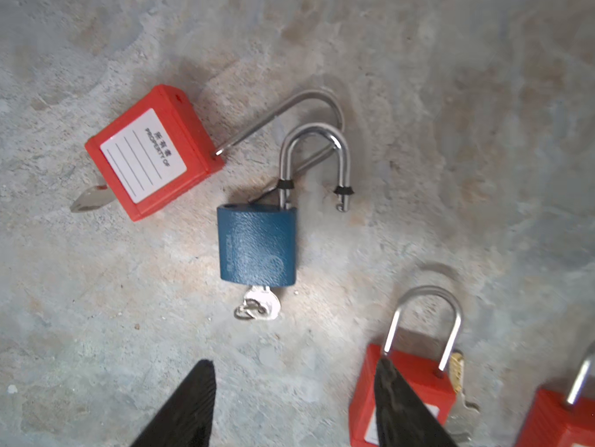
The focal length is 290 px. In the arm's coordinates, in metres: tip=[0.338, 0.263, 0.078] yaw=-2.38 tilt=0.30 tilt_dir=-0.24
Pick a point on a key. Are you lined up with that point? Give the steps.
Key: at (261, 303)
Spot straight below the gripper: (303, 286)
Gap right in the image ≈ -0.020 m
Gap up in the image ≈ -0.007 m
Image right, in the arm's axes = (cos(yaw), sin(yaw)) = (cos(-2.38), sin(-2.38)) = (-0.724, -0.690)
Image up, in the arm's axes = (-sin(yaw), cos(yaw)) = (0.690, -0.724)
Move = gap right · image right + gap up · image up = -0.020 · (-0.724, -0.690) + (-0.007) · (0.690, -0.724) = (0.010, 0.019) m
New position = tip + move = (0.338, 0.263) + (0.010, 0.019) = (0.348, 0.282) m
Length of the move = √(0.010² + 0.019²) = 0.021 m
Lined up (within 0.02 m)? 0.021 ≥ 0.02, so no
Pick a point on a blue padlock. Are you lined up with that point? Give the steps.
Blue padlock: at (257, 244)
Spot straight below the gripper: (303, 286)
Gap right in the image ≈ -0.020 m
Gap up in the image ≈ 0.026 m
Image right, in the arm's axes = (cos(yaw), sin(yaw)) = (cos(-2.38), sin(-2.38)) = (-0.724, -0.690)
Image up, in the arm's axes = (-sin(yaw), cos(yaw)) = (0.690, -0.724)
Move = gap right · image right + gap up · image up = -0.020 · (-0.724, -0.690) + 0.026 · (0.690, -0.724) = (0.032, -0.005) m
New position = tip + move = (0.338, 0.263) + (0.032, -0.005) = (0.370, 0.258) m
Length of the move = √(0.032² + (-0.005)²) = 0.032 m
Lined up (within 0.02 m)? 0.032 ≥ 0.02, so no
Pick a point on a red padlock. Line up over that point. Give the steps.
Red padlock: at (155, 150)
Spot straight below the gripper: (303, 286)
Gap right in the image ≈ -0.060 m
Gap up in the image ≈ 0.066 m
Image right, in the arm's axes = (cos(yaw), sin(yaw)) = (cos(-2.38), sin(-2.38)) = (-0.724, -0.690)
Image up, in the arm's axes = (-sin(yaw), cos(yaw)) = (0.690, -0.724)
Move = gap right · image right + gap up · image up = -0.060 · (-0.724, -0.690) + 0.066 · (0.690, -0.724) = (0.089, -0.006) m
New position = tip + move = (0.338, 0.263) + (0.089, -0.006) = (0.427, 0.257) m
Length of the move = √(0.089² + (-0.006)²) = 0.089 m
Lined up to begin with (within 0.02 m)? 0.089 ≥ 0.02, so no
